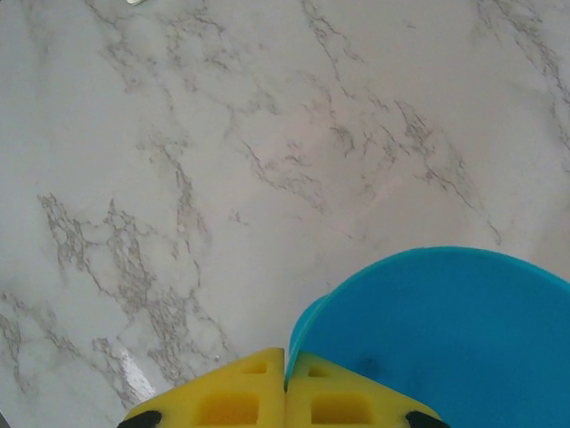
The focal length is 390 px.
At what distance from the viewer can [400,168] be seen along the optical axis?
0.299m

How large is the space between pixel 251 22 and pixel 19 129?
20.4 centimetres

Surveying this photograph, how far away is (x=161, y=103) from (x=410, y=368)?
27.0 centimetres

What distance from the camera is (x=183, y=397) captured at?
2.67 inches

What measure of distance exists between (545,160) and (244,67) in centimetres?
24.5

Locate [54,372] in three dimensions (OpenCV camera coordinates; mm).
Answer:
(-166, 114, 276)

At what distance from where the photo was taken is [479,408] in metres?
0.115

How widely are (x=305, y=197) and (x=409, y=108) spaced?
0.354 feet

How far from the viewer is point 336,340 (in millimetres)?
110

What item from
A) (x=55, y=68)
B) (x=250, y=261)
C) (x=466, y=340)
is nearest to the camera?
(x=466, y=340)

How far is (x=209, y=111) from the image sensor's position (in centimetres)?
30.8

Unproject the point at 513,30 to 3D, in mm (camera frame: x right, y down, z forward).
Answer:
(185, -149, 318)

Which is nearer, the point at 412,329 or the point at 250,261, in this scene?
the point at 412,329

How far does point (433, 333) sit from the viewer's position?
11.4 cm

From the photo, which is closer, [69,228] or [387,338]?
[387,338]

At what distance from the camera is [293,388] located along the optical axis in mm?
71

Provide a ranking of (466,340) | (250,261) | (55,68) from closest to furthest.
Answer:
(466,340)
(250,261)
(55,68)

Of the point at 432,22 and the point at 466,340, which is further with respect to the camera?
the point at 432,22

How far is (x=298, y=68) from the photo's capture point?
31.4 cm

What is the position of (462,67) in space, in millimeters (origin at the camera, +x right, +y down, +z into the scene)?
(141, -117, 313)

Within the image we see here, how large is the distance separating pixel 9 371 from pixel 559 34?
0.495 metres

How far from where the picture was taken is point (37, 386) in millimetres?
274

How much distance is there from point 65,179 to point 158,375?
0.165m
